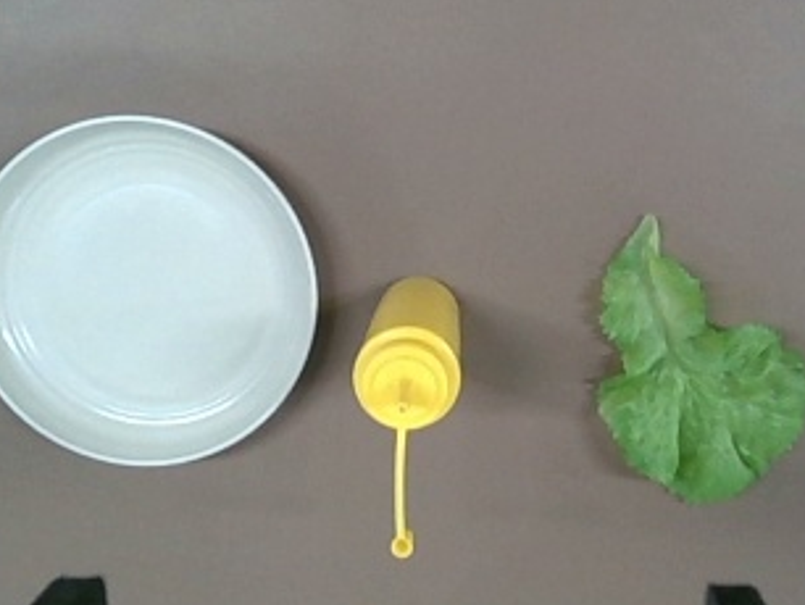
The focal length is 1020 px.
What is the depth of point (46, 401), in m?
0.582
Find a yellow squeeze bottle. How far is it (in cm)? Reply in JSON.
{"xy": [409, 353], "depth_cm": 44.3}
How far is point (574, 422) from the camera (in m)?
0.604
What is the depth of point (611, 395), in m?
0.586
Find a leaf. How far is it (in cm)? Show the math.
Position in the image: (706, 403)
Edges: (603, 304), (772, 462)
Size in the image = √((772 - 603)² + (462 - 304)²) = 231 px
True size ≈ 13.9 cm
Depth = focal length · true size / size in the image = 1020 · 13.9 / 231 = 61.4 cm
